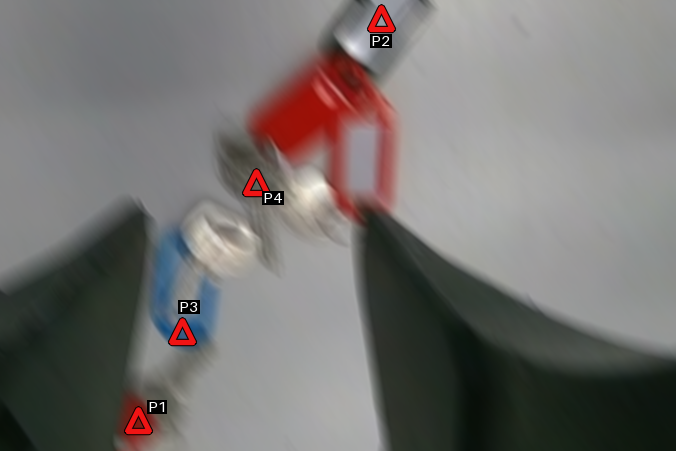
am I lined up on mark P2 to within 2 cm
no
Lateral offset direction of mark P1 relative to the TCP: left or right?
left
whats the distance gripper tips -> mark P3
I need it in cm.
12.9 cm
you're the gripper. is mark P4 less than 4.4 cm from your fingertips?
no
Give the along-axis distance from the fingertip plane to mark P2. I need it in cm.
9.4 cm
